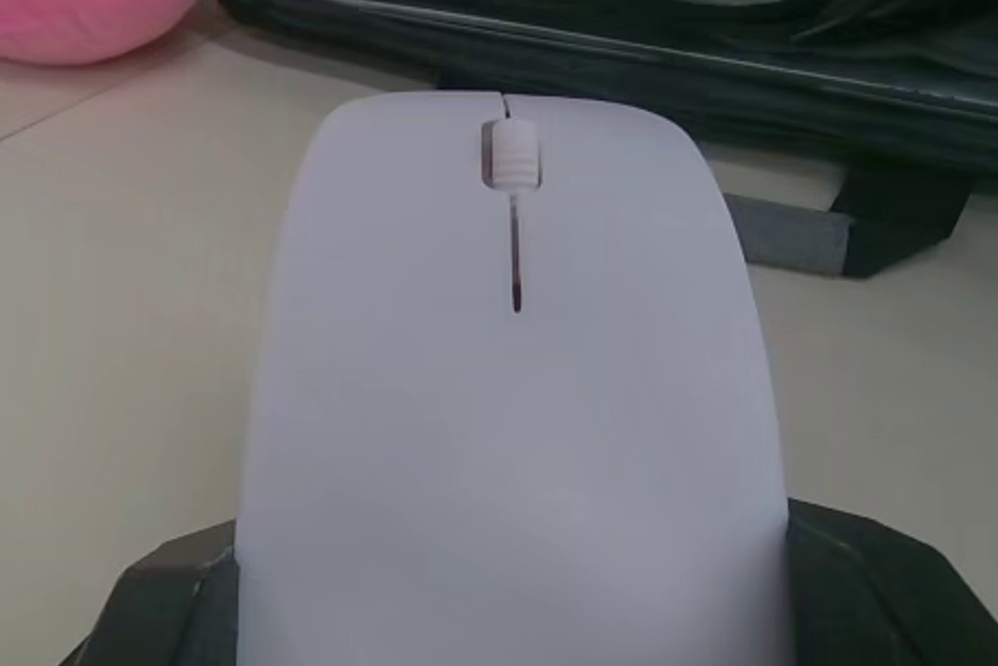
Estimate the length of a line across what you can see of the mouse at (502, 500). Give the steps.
Actual size ≈ 5.4 cm
Endpoints: (239, 503), (784, 497)
Size in the image = √((784 - 239)² + (503 - 497)²) = 545 px
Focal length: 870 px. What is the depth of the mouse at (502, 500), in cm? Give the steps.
Depth = focal length × actual size / size in the image = 870 × 5.4 / 545 = 8.6 cm
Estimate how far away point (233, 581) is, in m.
0.083
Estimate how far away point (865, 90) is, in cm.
26.3
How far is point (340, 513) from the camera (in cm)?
8.3
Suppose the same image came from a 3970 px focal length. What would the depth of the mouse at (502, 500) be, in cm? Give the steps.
Depth = focal length × actual size / size in the image = 3970 × 5.4 / 545 = 39.3 cm
